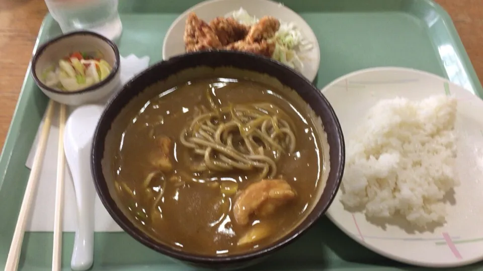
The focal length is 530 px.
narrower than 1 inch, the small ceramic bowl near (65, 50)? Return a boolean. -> False
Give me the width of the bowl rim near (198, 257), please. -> Approximately 6.8 inches
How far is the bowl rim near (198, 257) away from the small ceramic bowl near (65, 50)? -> Approximately 12.2 inches
